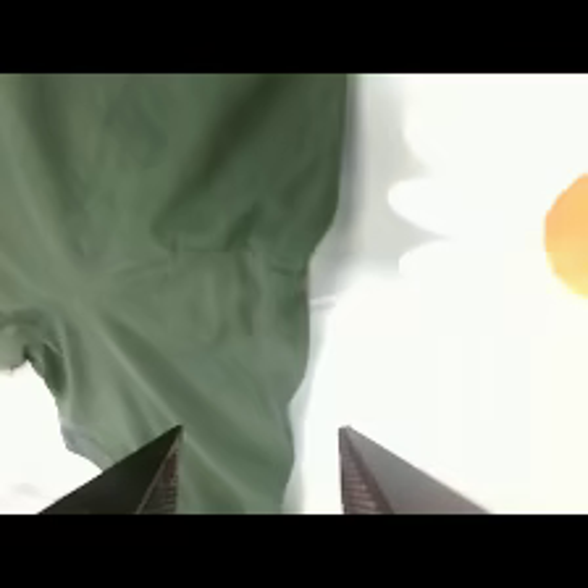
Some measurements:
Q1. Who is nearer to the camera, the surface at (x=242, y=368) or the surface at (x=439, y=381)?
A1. the surface at (x=439, y=381)

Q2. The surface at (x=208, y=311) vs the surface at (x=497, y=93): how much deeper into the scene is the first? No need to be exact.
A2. 95 millimeters

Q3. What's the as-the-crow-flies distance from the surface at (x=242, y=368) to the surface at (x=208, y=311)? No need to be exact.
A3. 31 millimeters

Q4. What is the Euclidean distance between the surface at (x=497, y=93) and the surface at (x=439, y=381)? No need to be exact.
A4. 95 millimeters

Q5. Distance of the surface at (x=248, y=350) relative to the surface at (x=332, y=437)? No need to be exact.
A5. 51 millimeters

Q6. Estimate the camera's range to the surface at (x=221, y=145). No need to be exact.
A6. 192 millimeters

